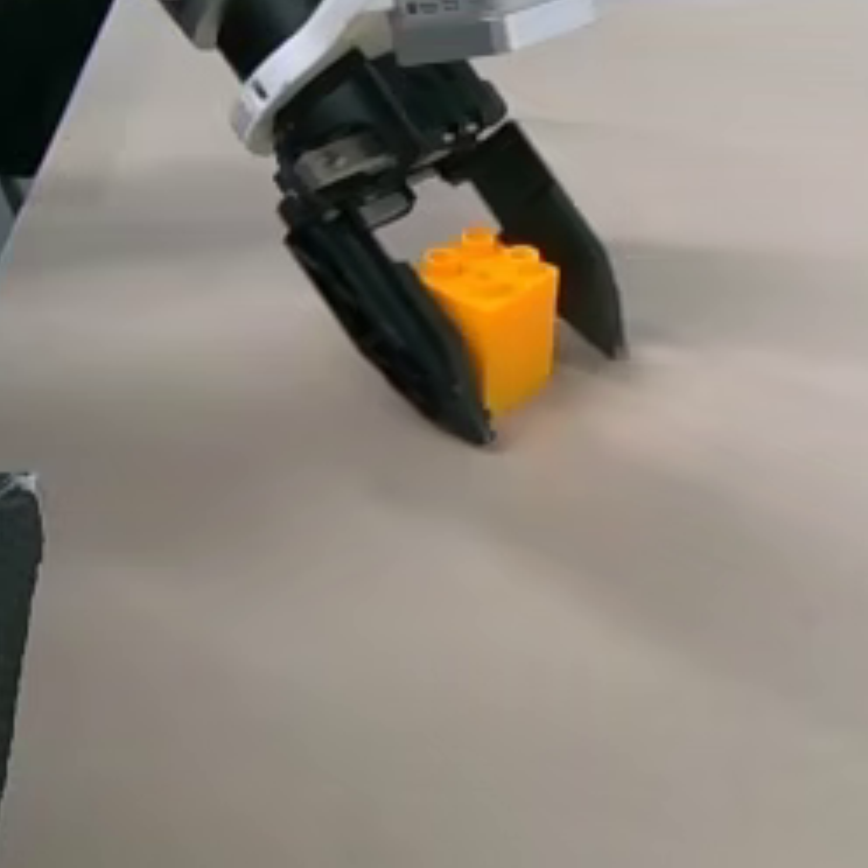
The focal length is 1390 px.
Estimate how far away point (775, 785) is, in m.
0.26
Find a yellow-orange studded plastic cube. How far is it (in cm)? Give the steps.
Location: (495, 288)
Edges: (468, 232), (546, 384)
Span in the image = sqrt((546 - 468)^2 + (384 - 232)^2) = 171 px
Real span: about 4.6 cm
Depth = focal length * real span / span in the image = 1390 * 4.6 / 171 = 37.4 cm
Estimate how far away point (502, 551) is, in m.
0.32
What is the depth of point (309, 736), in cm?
27.2
